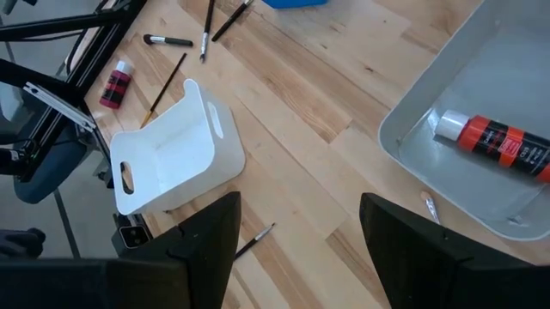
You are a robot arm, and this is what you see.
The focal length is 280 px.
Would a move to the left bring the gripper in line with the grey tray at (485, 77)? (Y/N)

N.

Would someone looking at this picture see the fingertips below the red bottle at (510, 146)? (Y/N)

Y.

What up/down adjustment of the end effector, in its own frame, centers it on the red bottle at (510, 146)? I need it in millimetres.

22 mm down.

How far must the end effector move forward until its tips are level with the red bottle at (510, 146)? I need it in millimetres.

~135 mm.

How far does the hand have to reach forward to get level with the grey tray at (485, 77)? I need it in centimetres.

~20.4 cm.

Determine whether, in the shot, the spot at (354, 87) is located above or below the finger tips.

Above.

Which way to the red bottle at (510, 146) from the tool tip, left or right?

Right.

